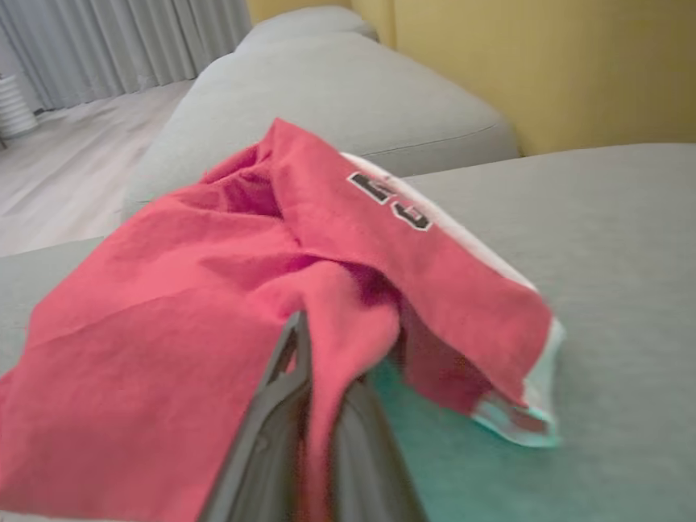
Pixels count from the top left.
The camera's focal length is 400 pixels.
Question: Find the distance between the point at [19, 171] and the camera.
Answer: 191.2 centimeters

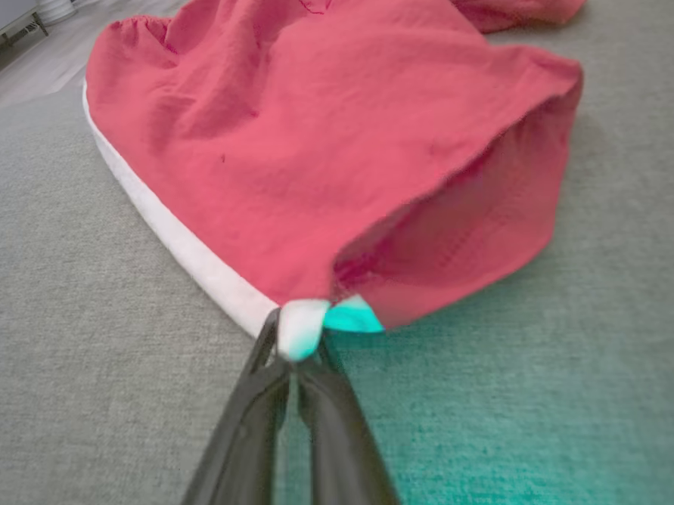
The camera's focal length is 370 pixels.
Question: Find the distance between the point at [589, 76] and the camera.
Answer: 17.5 centimeters

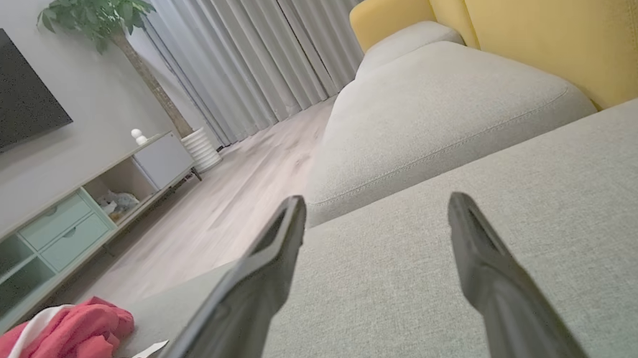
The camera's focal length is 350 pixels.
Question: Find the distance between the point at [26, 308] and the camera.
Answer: 184.6 centimeters

